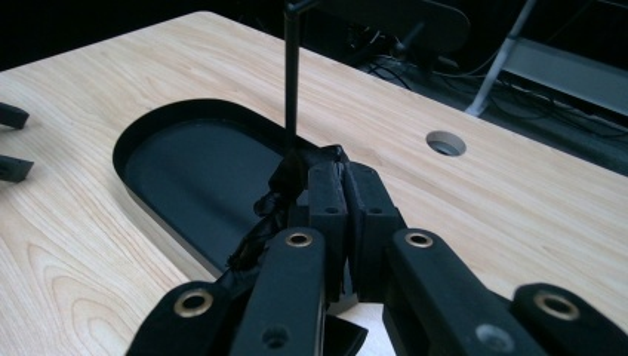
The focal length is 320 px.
Q: what is distance of the thin upright post at (291, 82) to the camera
I need it in centimetres. Answer in a sentence.
A: The thin upright post at (291, 82) appears at a camera distance of 28.0 cm.
Q: how far away is the thin upright post at (291, 82) from the surface at (34, 270)
I need it in centimetres. Answer in a sentence.
A: The estimated distance from the thin upright post at (291, 82) to the surface at (34, 270) is 25.7 cm.
Q: Estimate how far from the lens the surface at (530, 301) is. I need it in centimetres. Answer in a sentence.
A: The range from the camera to the surface at (530, 301) is 5.5 cm.
Q: Along the viewing direction, how far away is the surface at (31, 281), in centimetres? Answer in a sentence.
A: The surface at (31, 281) is at a depth of 24.8 cm.
Q: need distance the surface at (98, 172) to the surface at (43, 208)
I need it in centimetres. Answer in a sentence.
A: The vector from the surface at (98, 172) to the surface at (43, 208) has a length of 5.6 cm.
Q: Say which is nearer to the lens: the surface at (471, 57) or the surface at (34, 270). Answer in a sentence.
A: Of the surface at (471, 57) and the surface at (34, 270), the one in front from the camera's view is the surface at (34, 270).
